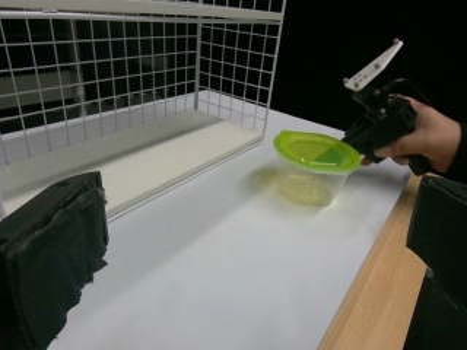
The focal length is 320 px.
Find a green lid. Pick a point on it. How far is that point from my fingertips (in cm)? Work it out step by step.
Where the fingertips would meet: pixel (254, 196), depth ≈ 11.4 cm
Green lid: pixel (318, 152), depth ≈ 42.7 cm
Forward = object depth − fingertip depth = 42.7 − 11.4 = 31.3 cm
Right of the fingertips ≈ 11.3 cm
Down from the fingertips ≈ -3.8 cm
Total distance = √(forward² + right² + down²) = √(31.3² + 11.3² + (-3.8)²) = 33.5 cm
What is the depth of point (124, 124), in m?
0.540
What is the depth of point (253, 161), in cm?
47.7
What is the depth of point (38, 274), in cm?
6.2
